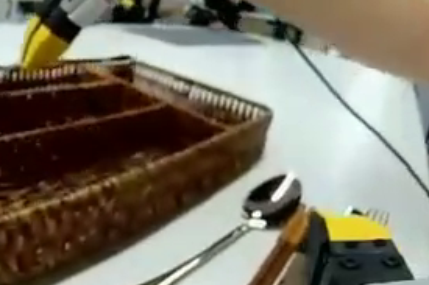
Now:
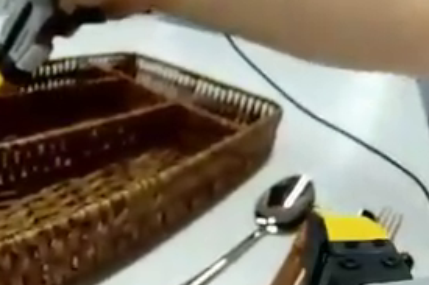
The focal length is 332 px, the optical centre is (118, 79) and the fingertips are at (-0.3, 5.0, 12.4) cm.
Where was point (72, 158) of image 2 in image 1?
[68, 153]
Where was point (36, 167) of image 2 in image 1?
[34, 161]
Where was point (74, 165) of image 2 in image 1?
[69, 161]
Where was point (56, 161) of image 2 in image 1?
[53, 156]
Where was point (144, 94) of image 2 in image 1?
[137, 96]
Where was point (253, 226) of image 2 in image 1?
[240, 220]
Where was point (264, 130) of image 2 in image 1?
[253, 131]
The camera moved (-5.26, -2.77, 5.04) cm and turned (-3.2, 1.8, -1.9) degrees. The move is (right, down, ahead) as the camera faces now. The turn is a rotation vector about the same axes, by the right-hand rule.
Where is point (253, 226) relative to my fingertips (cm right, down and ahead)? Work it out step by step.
In image 1: (240, 220)
Lens distortion: too large to triangulate
Depth by eye ≈ 21.2 cm
Right of the camera ≈ 9.9 cm
Down from the camera ≈ 10.9 cm
From the fingertips = (right, down, depth) − fingertips = (9.9, 10.9, 21.2) − (-0.3, 5.0, 12.4) = (10.2, 5.9, 8.8) cm
Would closing now pinch that exact spot? no
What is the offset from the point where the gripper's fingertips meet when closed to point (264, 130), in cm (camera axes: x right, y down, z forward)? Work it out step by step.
In image 1: (253, 131)
Lens distortion: too large to triangulate
Depth by eye ≈ 28.3 cm
Right of the camera ≈ 13.5 cm
Down from the camera ≈ 4.7 cm
From the fingertips = (right, down, depth) − fingertips = (13.5, 4.7, 28.3) − (-0.3, 5.0, 12.4) = (13.8, -0.3, 15.9) cm
Would closing now pinch that exact spot? no
